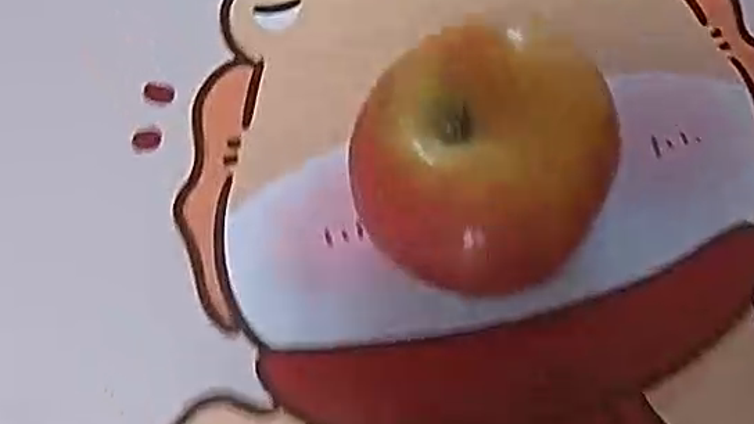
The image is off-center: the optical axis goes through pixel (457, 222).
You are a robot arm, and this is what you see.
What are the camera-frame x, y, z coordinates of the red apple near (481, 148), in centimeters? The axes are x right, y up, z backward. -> (0.5, 1.9, -18.3)
